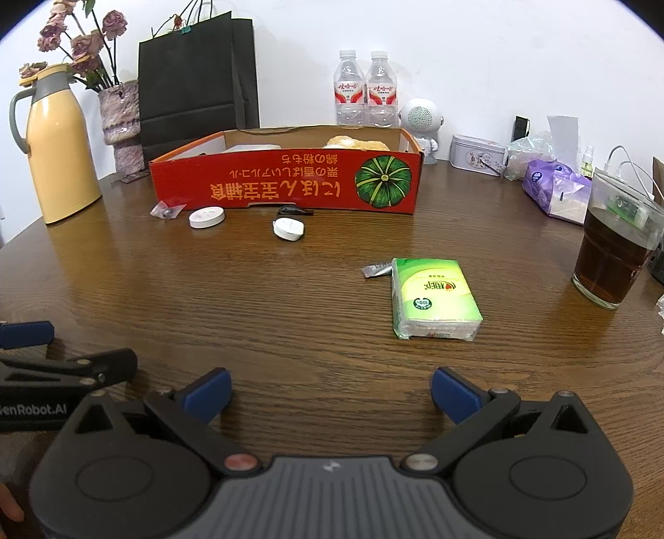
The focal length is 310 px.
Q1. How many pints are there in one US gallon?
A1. Eight pints

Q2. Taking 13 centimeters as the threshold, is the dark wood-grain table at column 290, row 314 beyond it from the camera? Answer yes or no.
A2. Yes.

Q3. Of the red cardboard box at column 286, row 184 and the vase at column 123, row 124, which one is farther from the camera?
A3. vase

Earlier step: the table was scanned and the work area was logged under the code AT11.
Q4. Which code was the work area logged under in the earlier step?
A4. The work area was logged under the code AT11.

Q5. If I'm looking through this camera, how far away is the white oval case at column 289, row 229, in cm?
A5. 27.2

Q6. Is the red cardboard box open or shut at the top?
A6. Open at the top

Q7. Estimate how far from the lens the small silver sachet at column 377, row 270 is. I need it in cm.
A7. 23.5

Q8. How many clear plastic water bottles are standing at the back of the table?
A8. Two bottles

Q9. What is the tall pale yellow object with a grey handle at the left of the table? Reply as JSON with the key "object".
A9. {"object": "jug"}

